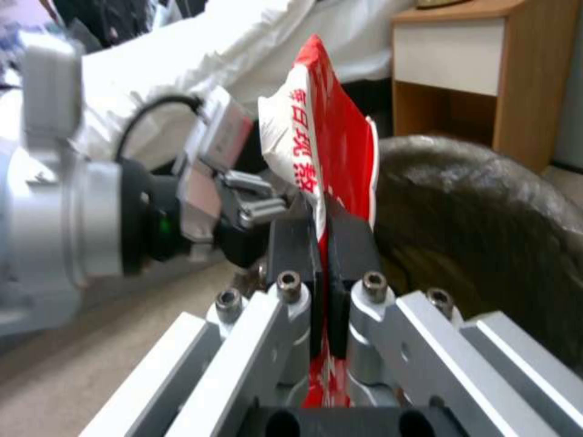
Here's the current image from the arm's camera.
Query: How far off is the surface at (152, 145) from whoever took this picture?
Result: 77.4 cm
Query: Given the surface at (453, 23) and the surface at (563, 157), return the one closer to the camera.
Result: The surface at (453, 23)
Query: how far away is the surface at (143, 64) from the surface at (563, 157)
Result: 128.9 cm
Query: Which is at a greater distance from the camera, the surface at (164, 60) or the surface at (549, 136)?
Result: The surface at (549, 136)
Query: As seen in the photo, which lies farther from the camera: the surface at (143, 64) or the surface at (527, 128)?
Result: The surface at (527, 128)
